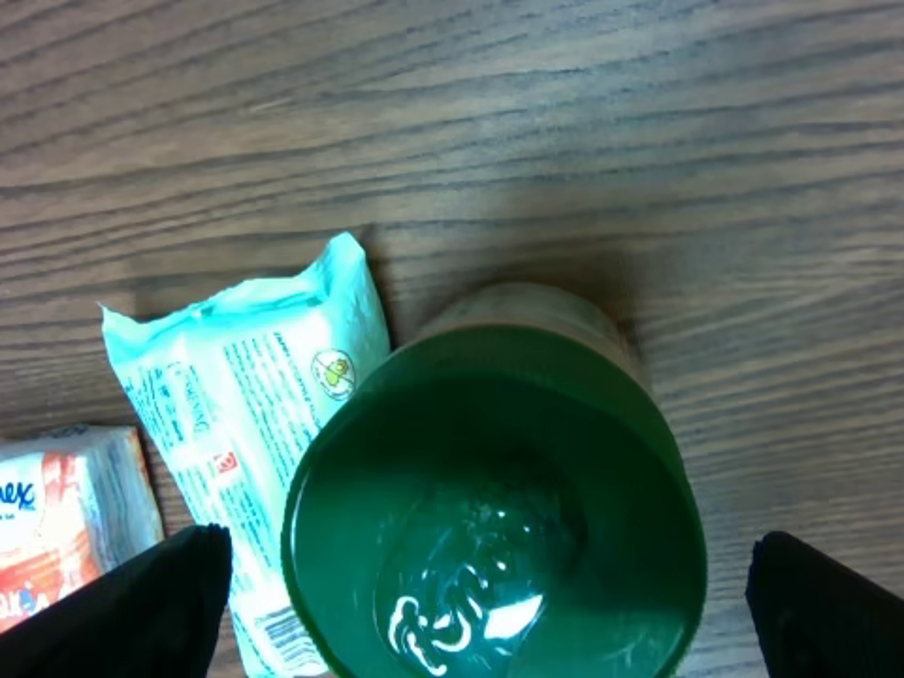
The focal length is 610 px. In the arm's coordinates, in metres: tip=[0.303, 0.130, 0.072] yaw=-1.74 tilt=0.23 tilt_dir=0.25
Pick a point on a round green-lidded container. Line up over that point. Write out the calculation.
Round green-lidded container: at (494, 552)
Spot straight below the gripper: (490, 560)
Gap right in the image ~ 0.001 m
Gap up in the image ~ 0.002 m
Image right, in the arm's axes = (cos(yaw), sin(yaw)) = (cos(-1.74), sin(-1.74)) = (-0.168, -0.986)
Image up, in the arm's axes = (-sin(yaw), cos(yaw)) = (0.986, -0.168)
Move = gap right * image right + gap up * image up = 0.001 * (-0.168, -0.986) + 0.002 * (0.986, -0.168) = (0.002, -0.001) m
New position = tip + move = (0.303, 0.130) + (0.002, -0.001) = (0.305, 0.129) m
Distance to move = sqrt(0.002**2 + (-0.001)**2) = 0.002 m
Lined up to begin with (within 0.02 m)? 0.002 < 0.02, so yes
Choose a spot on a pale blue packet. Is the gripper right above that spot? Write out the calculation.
Pale blue packet: at (243, 368)
Spot straight below the gripper: (490, 560)
Gap right in the image ~ -0.069 m
Gap up in the image ~ 0.013 m
Image right, in the arm's axes = (cos(yaw), sin(yaw)) = (cos(-1.74), sin(-1.74)) = (-0.168, -0.986)
Image up, in the arm's axes = (-sin(yaw), cos(yaw)) = (0.986, -0.168)
Move = gap right * image right + gap up * image up = -0.069 * (-0.168, -0.986) + 0.013 * (0.986, -0.168) = (0.024, 0.066) m
New position = tip + move = (0.303, 0.130) + (0.024, 0.066) = (0.327, 0.196) m
Distance to move = sqrt(0.024**2 + 0.066**2) = 0.070 m
Lined up (within 0.02 m)? 0.070 >= 0.02, so no
